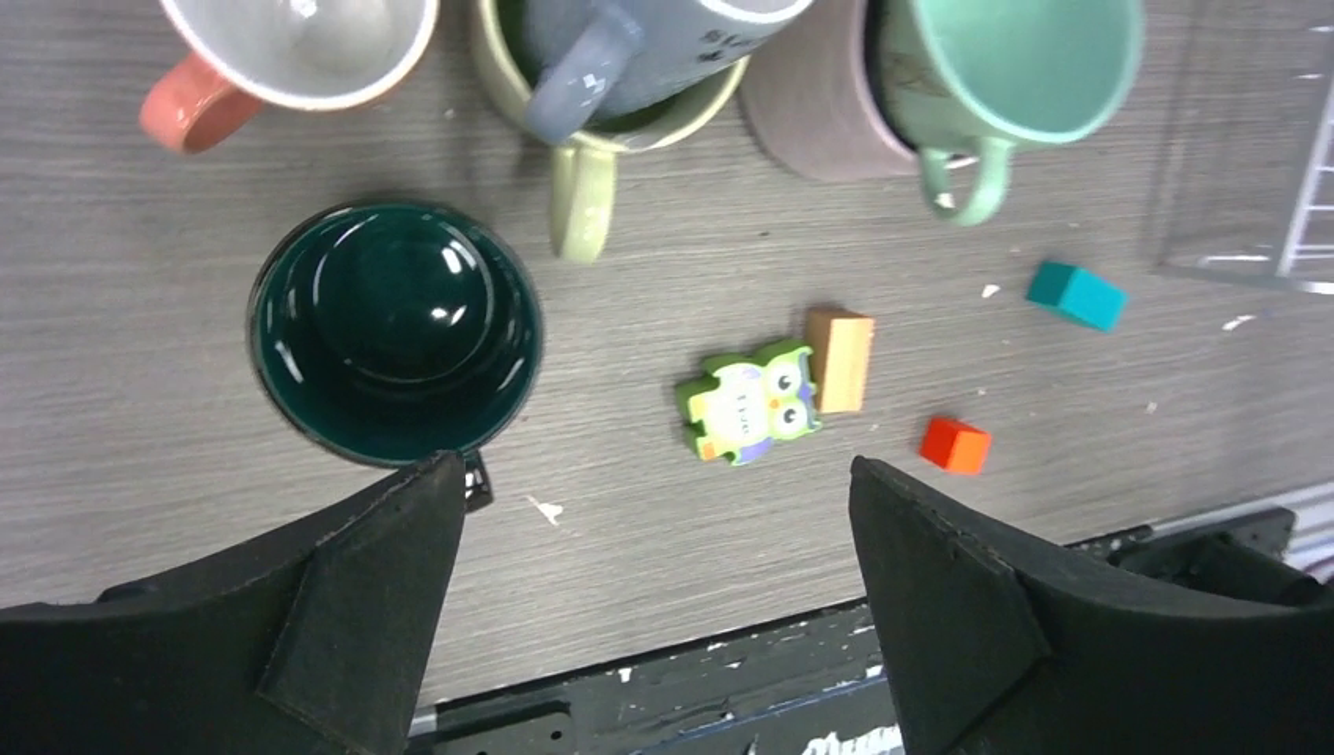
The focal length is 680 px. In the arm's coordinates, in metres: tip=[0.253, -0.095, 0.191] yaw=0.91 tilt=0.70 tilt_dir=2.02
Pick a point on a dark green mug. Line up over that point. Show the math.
Dark green mug: pixel (395, 313)
Where the gripper would land: (526, 326)
Gap right in the image: about -0.055 m
Gap up in the image: about 0.010 m
Image right, in the arm's axes = (cos(yaw), sin(yaw)) = (cos(0.91), sin(0.91)) = (0.614, 0.790)
Image up, in the arm's axes = (-sin(yaw), cos(yaw)) = (-0.790, 0.614)
Move = gap right * image right + gap up * image up = -0.055 * (0.614, 0.790) + 0.010 * (-0.790, 0.614) = (-0.042, -0.037) m
Target = tip + move = (0.253, -0.095) + (-0.042, -0.037) = (0.211, -0.132) m
Distance to move = sqrt((-0.042)^2 + (-0.037)^2) = 0.056 m
Lined up to begin with (within 0.02 m)? 0.056 >= 0.02, so no
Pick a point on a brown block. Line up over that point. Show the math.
Brown block: pixel (840, 331)
Where the gripper would land: (526, 326)
Gap right in the image: about 0.152 m
Gap up in the image: about -0.008 m
Image right, in the arm's axes = (cos(yaw), sin(yaw)) = (cos(0.91), sin(0.91)) = (0.614, 0.790)
Image up, in the arm's axes = (-sin(yaw), cos(yaw)) = (-0.790, 0.614)
Move = gap right * image right + gap up * image up = 0.152 * (0.614, 0.790) + (-0.008) * (-0.790, 0.614) = (0.100, 0.115) m
Target = tip + move = (0.253, -0.095) + (0.100, 0.115) = (0.353, 0.020) m
Distance to move = sqrt(0.100^2 + 0.115^2) = 0.152 m
Lined up to begin with (within 0.02 m)? 0.152 >= 0.02, so no
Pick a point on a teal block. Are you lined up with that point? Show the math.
Teal block: pixel (1067, 290)
Where the gripper would land: (526, 326)
Gap right in the image: about 0.301 m
Gap up in the image: about 0.007 m
Image right, in the arm's axes = (cos(yaw), sin(yaw)) = (cos(0.91), sin(0.91)) = (0.614, 0.790)
Image up, in the arm's axes = (-sin(yaw), cos(yaw)) = (-0.790, 0.614)
Move = gap right * image right + gap up * image up = 0.301 * (0.614, 0.790) + 0.007 * (-0.790, 0.614) = (0.179, 0.242) m
Target = tip + move = (0.253, -0.095) + (0.179, 0.242) = (0.432, 0.147) m
Distance to move = sqrt(0.179^2 + 0.242^2) = 0.301 m
Lined up (within 0.02 m)? 0.301 >= 0.02, so no
